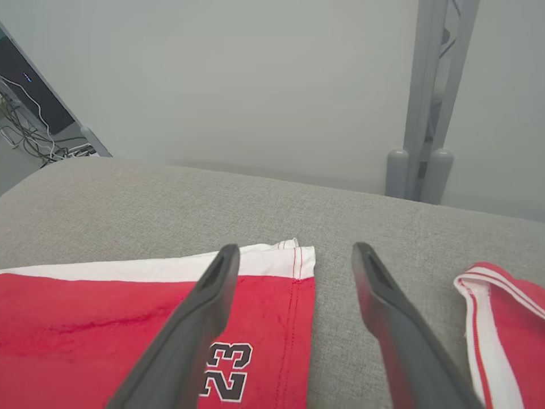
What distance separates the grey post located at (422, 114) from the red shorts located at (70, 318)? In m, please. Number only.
0.513

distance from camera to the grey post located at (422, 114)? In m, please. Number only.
0.437

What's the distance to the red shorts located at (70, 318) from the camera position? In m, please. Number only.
0.231

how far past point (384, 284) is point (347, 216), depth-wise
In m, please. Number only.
0.203

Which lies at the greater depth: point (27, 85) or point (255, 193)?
point (27, 85)

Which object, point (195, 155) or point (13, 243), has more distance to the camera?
point (195, 155)

